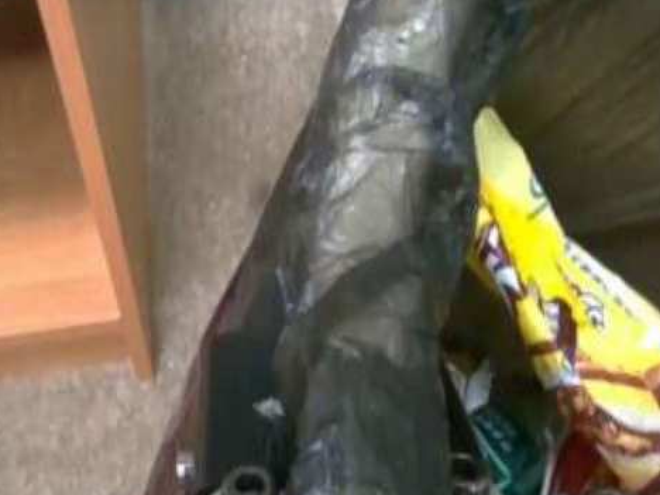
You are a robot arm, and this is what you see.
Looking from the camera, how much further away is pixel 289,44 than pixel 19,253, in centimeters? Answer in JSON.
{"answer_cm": 19.9}
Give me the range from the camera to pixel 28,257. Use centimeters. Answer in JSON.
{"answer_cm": 44.7}
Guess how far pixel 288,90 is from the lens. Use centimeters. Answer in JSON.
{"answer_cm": 62.4}
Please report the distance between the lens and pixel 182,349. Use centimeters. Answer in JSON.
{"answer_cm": 50.6}
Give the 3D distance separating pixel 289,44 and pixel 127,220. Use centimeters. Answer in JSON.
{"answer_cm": 28.0}
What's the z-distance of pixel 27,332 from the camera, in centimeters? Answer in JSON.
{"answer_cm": 42.4}
